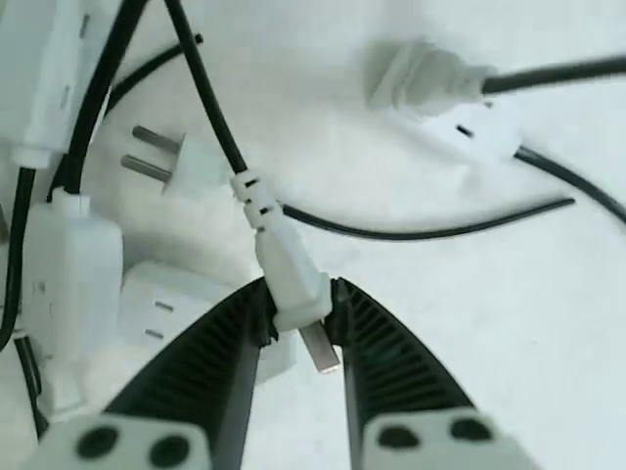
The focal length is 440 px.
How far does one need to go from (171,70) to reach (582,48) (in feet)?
0.53

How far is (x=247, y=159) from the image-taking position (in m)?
0.17

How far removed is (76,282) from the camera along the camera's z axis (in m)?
0.14

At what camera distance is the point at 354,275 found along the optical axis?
0.19 metres

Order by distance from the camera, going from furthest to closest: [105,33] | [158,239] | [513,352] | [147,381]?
[513,352]
[158,239]
[105,33]
[147,381]

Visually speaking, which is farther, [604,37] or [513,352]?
[513,352]

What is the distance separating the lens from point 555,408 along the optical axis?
21.7 centimetres

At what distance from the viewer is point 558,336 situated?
0.21 metres

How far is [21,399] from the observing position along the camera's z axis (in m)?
0.19

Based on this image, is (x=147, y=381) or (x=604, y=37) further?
(x=604, y=37)

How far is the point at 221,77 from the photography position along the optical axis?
164 mm

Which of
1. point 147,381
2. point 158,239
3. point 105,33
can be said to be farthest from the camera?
point 158,239

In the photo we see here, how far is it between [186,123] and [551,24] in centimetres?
14.7

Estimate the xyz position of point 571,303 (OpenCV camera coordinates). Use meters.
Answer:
(0.121, 0.034, 0.204)

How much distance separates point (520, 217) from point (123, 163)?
6.35 inches

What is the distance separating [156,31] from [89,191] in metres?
0.06

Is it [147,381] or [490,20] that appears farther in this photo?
[490,20]

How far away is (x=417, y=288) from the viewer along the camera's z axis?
19.2 cm

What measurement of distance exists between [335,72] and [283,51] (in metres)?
0.02

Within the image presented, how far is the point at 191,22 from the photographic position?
6.25 inches

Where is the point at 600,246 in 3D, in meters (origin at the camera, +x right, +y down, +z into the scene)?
(0.131, 0.008, 0.200)

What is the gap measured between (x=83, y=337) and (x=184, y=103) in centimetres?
9.0

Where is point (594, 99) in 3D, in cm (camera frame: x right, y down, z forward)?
(11.9, -5.3, 18.4)
